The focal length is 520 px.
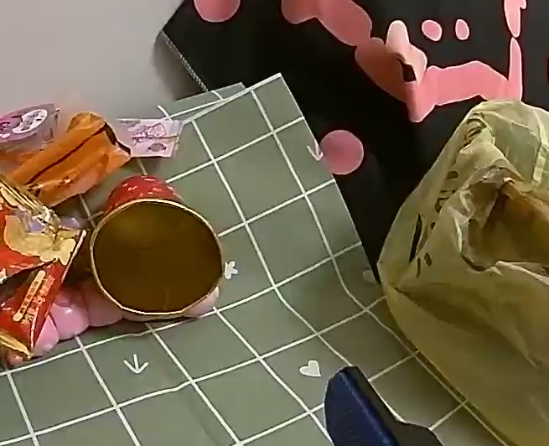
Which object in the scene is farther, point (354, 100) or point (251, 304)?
point (354, 100)

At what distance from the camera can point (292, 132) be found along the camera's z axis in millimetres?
372

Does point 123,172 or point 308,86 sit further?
point 308,86

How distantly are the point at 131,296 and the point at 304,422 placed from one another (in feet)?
0.396

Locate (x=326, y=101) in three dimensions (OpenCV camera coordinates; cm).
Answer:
(4.6, -10.0, 42.1)

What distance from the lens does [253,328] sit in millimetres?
334

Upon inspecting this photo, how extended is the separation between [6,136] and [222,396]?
0.205 metres

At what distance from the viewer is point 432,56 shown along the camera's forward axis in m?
0.406

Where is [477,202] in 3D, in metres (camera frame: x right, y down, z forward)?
(0.117, -0.012, 0.279)

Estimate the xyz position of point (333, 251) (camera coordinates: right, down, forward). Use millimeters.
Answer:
(44, 21, 379)

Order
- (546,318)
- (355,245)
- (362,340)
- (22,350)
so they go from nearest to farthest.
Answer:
(22,350) < (546,318) < (362,340) < (355,245)

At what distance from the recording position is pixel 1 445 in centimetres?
21.3

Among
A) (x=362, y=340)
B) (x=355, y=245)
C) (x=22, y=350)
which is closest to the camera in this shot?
(x=22, y=350)

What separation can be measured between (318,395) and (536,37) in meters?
0.467

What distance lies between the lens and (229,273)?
363 millimetres

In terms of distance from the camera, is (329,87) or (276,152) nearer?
(276,152)

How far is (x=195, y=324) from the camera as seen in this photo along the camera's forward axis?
326 mm

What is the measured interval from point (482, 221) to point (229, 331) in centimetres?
17.1

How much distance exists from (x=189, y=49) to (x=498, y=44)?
0.976 ft

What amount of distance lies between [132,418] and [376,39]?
1.033 ft

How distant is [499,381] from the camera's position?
273 mm

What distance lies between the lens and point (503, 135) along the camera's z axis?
34.0 centimetres

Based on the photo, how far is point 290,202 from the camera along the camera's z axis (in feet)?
1.219
